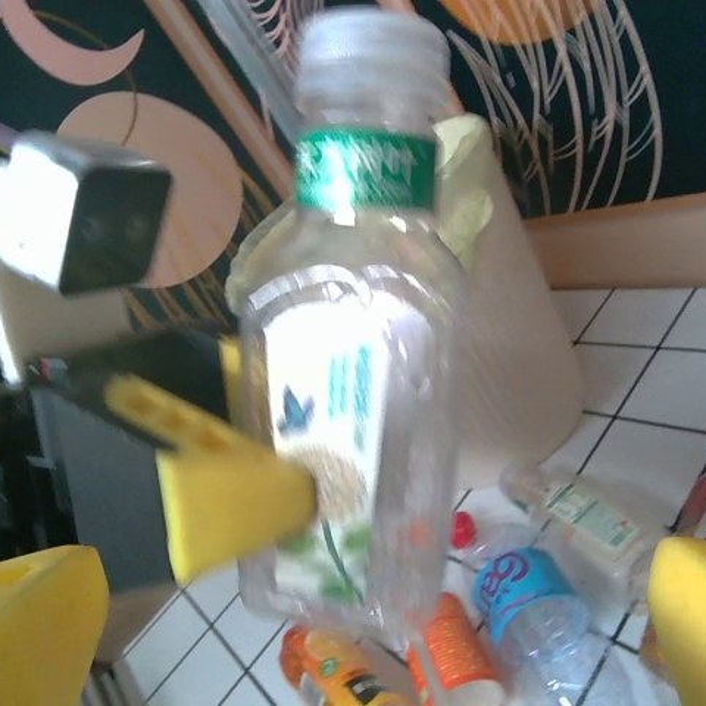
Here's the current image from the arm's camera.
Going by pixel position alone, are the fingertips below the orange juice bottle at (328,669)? No.
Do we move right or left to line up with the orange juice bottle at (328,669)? Left.
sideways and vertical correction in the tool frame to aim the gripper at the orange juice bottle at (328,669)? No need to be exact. Left by 3 centimeters and down by 35 centimeters.
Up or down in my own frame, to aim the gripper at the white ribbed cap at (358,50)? Up.
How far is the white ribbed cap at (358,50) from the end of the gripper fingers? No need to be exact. 12 centimeters.
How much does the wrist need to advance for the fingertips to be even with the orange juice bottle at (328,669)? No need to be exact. 23 centimeters.
